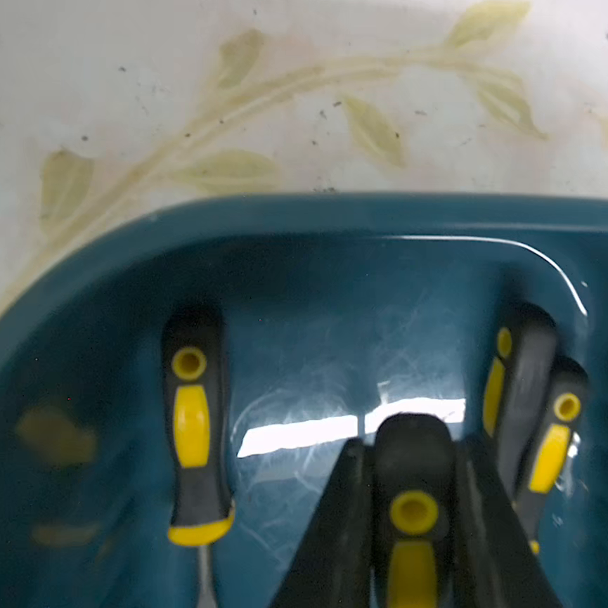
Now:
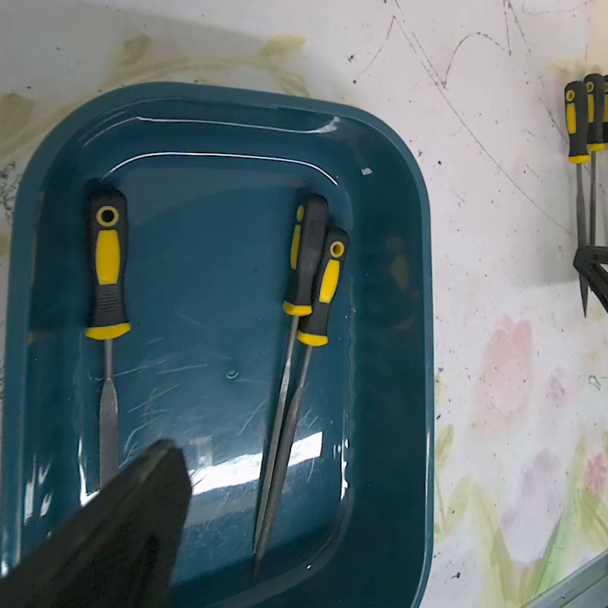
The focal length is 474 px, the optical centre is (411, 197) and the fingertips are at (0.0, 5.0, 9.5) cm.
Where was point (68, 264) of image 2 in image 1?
[139, 427]
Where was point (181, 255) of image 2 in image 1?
[310, 399]
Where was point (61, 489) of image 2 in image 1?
out of view
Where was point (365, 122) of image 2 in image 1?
out of view
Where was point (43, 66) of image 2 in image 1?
[104, 101]
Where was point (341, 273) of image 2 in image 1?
[571, 444]
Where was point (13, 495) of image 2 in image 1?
out of view
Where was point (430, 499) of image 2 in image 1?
out of view
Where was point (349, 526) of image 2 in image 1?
out of view
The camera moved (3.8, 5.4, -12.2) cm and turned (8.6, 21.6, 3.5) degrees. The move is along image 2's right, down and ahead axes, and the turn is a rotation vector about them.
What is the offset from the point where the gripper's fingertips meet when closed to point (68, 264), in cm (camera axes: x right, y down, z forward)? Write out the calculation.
Match in image 1: (139, 427)
Lens distortion: small
With the camera's turn undone = (139, 427) rotated by (-8.6, -21.6, -3.5) degrees = (-220, 681)
Disparity in y = 681 - 264 = 417 px
Pixels from centre = 681 - 197 = 484 px
Depth = (focal length × move down - pixels from centre × move ahead) / disparity = (474 × 5.4 - 484 × (-12.2)) / 417 = (2559.6 - (-5904.8)) / 417 = 8464.4 / 417 = 20.3 cm
Right of the camera ≈ -14.7 cm
Down from the camera ≈ 2.7 cm
Offset = (right, down, depth) - fingertips = (-14.7, 2.7, 20.3) - (0.0, 5.0, 9.5) = (-14.7, -2.3, 10.8) cm
Between the fingers? no
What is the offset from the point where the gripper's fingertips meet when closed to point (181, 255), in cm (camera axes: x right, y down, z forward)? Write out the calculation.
Match in image 1: (310, 399)
Lens distortion: small
With the camera's turn undone = (310, 399) rotated by (-8.6, -21.6, -3.5) degrees = (94, 551)
Disparity in y = 551 - 255 = 296 px
Pixels from centre = 551 - 197 = 354 px
Depth = (focal length × move down - pixels from centre × move ahead) / disparity = (474 × 5.4 - 354 × (-12.2)) / 296 = (2559.6 - (-4318.8)) / 296 = 6878.4 / 296 = 23.2 cm
Right of the camera ≈ -11.2 cm
Down from the camera ≈ 2.7 cm
Offset = (right, down, depth) - fingertips = (-11.2, 2.7, 23.2) - (0.0, 5.0, 9.5) = (-11.2, -2.3, 13.7) cm
Between the fingers? no
